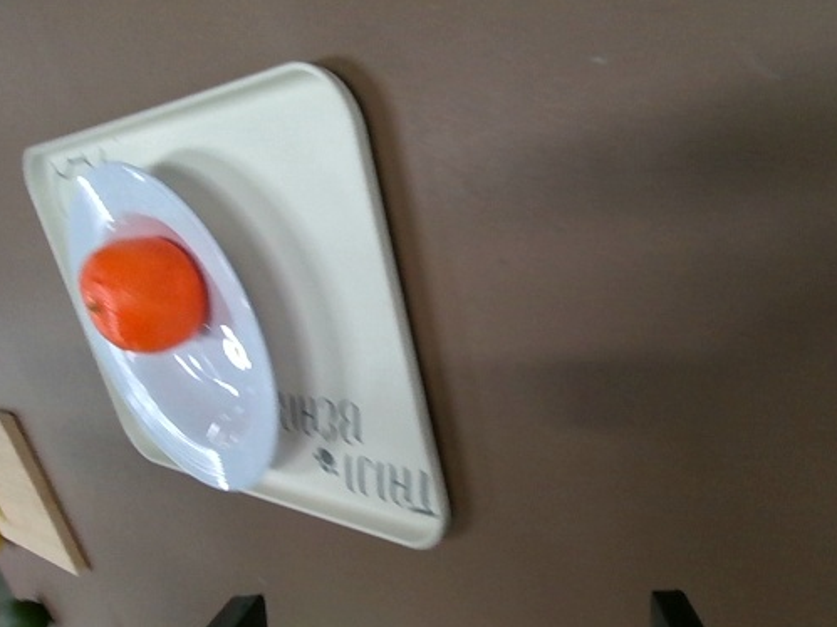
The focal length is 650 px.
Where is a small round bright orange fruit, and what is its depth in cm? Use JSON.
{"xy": [140, 285], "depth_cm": 38.0}
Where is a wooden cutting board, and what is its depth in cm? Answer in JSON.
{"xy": [2, 455], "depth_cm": 85.8}
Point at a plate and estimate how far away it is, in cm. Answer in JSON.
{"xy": [203, 396], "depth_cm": 48.9}
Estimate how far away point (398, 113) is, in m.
0.287
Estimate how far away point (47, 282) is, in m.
0.594
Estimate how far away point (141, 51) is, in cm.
38.0
